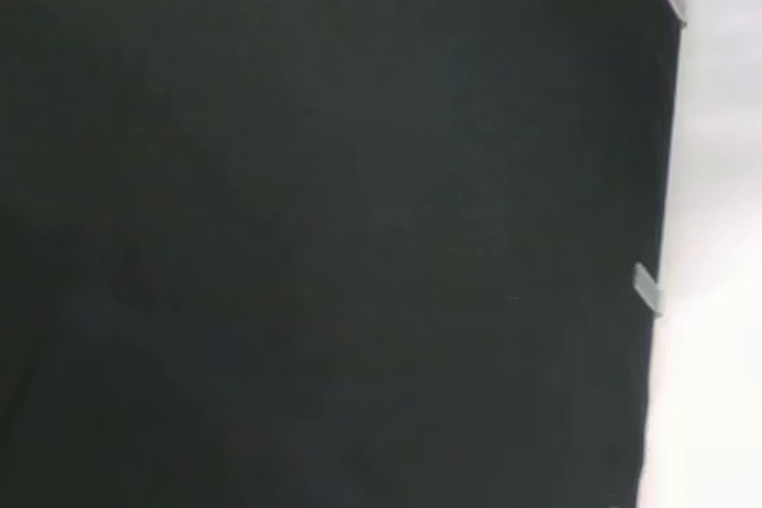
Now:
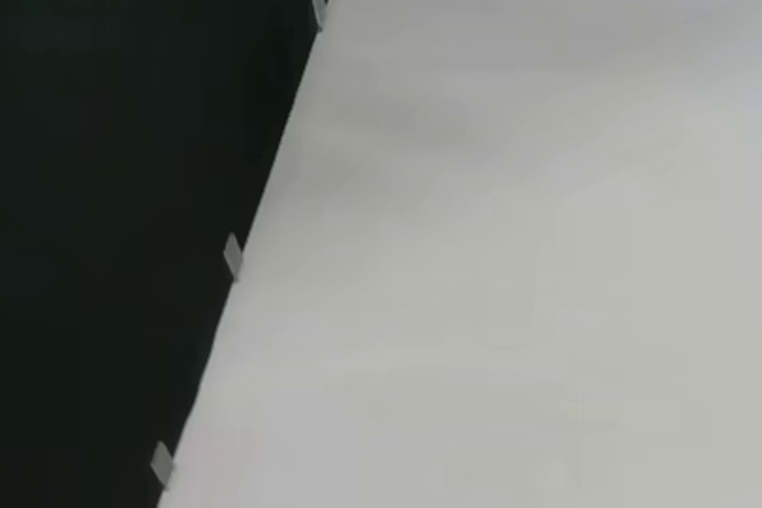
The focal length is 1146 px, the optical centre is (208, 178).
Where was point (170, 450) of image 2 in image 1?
out of view
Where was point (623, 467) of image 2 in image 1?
out of view
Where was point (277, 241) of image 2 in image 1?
[695, 261]
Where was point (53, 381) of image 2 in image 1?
[472, 453]
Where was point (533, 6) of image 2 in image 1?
out of view
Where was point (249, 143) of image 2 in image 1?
[632, 162]
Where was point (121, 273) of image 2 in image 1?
[519, 326]
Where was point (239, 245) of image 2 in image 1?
[651, 276]
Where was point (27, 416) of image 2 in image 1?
[453, 495]
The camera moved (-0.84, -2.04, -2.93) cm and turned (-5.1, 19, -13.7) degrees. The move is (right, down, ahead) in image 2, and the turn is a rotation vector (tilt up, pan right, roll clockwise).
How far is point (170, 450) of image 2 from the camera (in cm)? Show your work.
Match in image 1: out of view, so can't triangulate
Depth: about 80.6 cm
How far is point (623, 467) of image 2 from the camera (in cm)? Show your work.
Match in image 1: out of view, so can't triangulate
Depth: about 70.1 cm
